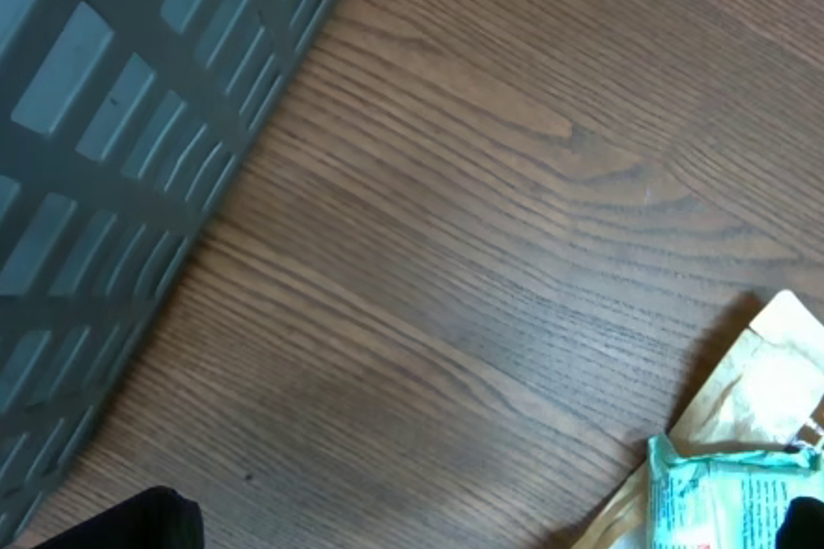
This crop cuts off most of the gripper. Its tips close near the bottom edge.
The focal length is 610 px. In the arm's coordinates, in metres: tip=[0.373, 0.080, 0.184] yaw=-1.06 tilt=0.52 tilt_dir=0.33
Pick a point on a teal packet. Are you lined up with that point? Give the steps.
Teal packet: at (720, 495)
Spot straight below the gripper: (441, 402)
Gap right in the picture ≈ 0.114 m
Gap up in the picture ≈ -0.035 m
Picture right, in the arm's axes = (cos(yaw), sin(yaw)) = (cos(-1.06), sin(-1.06)) = (0.489, -0.872)
Picture up, in the arm's axes = (-sin(yaw), cos(yaw)) = (0.872, 0.489)
Move = gap right · picture right + gap up · picture up = 0.114 · (0.489, -0.872) + (-0.035) · (0.872, 0.489) = (0.025, -0.117) m
Goal = tip + move = (0.373, 0.080) + (0.025, -0.117) = (0.398, -0.037) m
Distance to move = √(0.025² + (-0.117)²) = 0.120 m
Lined up (within 0.02 m)? 0.120 ≥ 0.02, so no
